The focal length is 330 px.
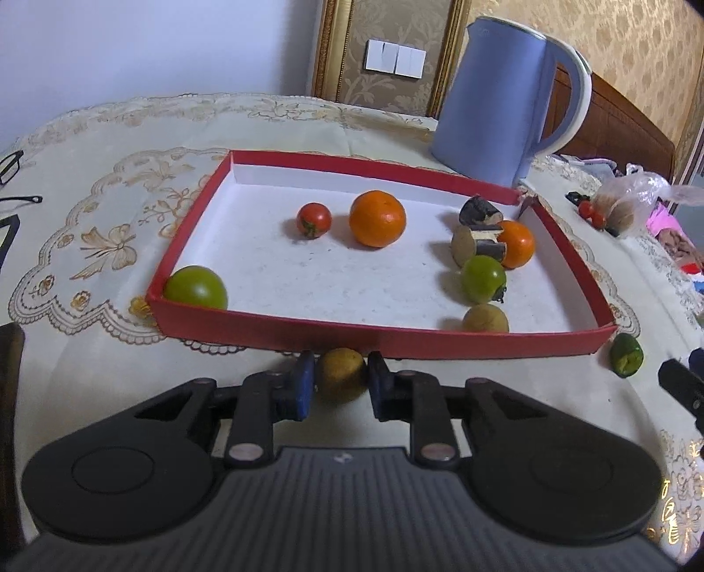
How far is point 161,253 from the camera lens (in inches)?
8.41

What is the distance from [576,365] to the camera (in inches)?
7.58

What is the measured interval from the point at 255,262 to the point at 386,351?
109mm

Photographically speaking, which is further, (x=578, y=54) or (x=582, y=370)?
(x=578, y=54)

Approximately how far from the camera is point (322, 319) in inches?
7.68

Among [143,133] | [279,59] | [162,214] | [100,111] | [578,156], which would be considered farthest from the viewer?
[578,156]

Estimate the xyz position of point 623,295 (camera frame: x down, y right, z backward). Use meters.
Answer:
(0.020, 0.321, -0.271)

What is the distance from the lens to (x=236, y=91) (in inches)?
31.13

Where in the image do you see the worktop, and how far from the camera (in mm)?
(109,365), 144 mm

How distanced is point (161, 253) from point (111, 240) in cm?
5.4

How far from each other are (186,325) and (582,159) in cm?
146.1

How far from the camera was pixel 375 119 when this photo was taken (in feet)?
1.723

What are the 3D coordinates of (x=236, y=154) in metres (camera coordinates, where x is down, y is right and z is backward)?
(-0.114, -0.097, -0.277)

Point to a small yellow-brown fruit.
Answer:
(341, 374)

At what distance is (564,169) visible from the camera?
23.31 inches

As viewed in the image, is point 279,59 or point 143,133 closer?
point 143,133

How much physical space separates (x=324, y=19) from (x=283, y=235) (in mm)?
724

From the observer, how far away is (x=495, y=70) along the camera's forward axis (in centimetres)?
31.3

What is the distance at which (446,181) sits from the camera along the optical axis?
1.000 ft
